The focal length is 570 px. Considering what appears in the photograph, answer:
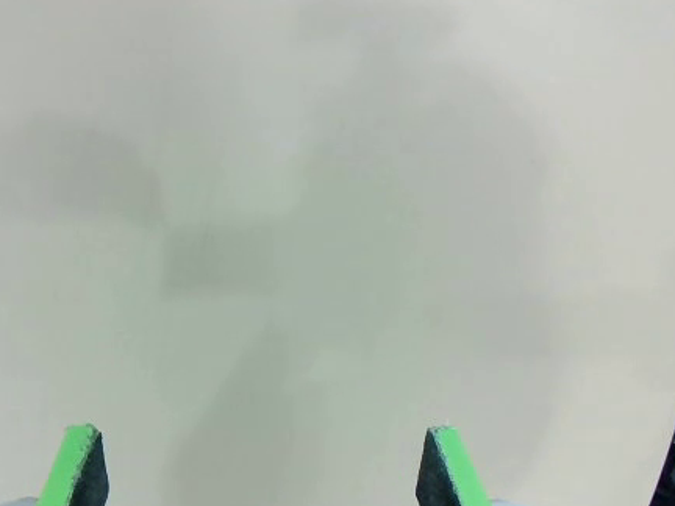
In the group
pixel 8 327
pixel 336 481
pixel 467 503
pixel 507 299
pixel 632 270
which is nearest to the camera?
pixel 467 503

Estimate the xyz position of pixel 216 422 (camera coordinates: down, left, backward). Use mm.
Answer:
(84, 59, -265)

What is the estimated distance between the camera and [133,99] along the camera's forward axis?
0.250 m

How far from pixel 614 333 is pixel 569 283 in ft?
0.181

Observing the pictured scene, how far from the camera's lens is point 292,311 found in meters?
0.275

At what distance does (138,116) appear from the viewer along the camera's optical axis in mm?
251

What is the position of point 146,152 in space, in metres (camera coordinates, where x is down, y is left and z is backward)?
(-0.049, 0.089, -0.252)

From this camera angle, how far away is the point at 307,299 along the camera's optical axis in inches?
10.89

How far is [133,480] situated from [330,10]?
26.2 centimetres

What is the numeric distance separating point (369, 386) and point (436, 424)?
0.158 feet

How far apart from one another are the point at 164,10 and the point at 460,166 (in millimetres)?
174

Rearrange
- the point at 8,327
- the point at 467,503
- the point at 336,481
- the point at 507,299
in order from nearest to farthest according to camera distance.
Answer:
the point at 467,503
the point at 8,327
the point at 336,481
the point at 507,299

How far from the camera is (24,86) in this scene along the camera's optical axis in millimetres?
234

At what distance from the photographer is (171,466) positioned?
258mm

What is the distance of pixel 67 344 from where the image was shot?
24.3 cm

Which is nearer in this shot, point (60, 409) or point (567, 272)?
point (60, 409)

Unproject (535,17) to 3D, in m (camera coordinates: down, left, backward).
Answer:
(-0.145, -0.124, -0.315)

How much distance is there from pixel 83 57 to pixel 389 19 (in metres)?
0.159

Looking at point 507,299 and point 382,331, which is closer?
point 382,331

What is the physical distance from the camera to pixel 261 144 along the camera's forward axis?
0.268 meters

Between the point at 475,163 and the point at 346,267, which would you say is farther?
the point at 475,163

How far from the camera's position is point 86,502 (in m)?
0.105

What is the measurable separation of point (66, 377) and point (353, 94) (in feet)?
0.657
